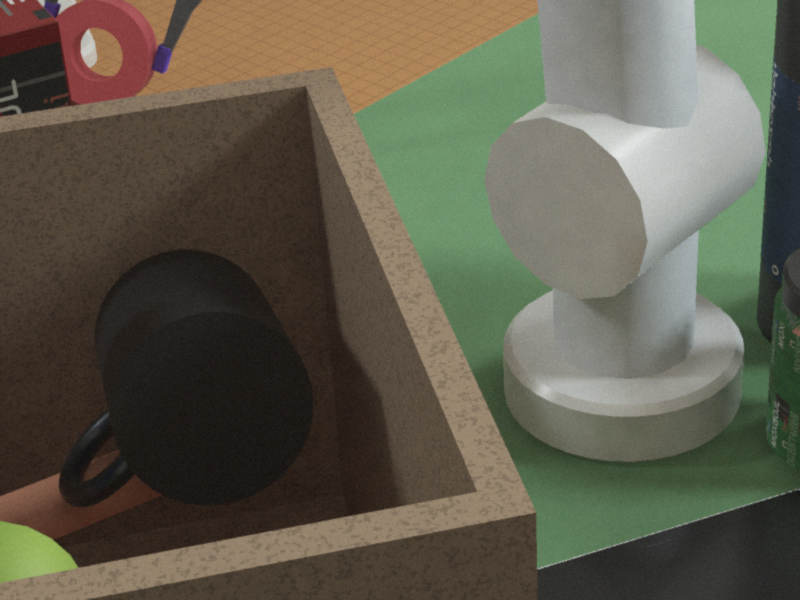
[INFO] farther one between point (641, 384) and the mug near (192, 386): point (641, 384)
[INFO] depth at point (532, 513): 529 millimetres
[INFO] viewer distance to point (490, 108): 1206 millimetres
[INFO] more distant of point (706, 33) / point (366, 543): point (706, 33)
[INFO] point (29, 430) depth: 821 millimetres
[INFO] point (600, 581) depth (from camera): 813 millimetres
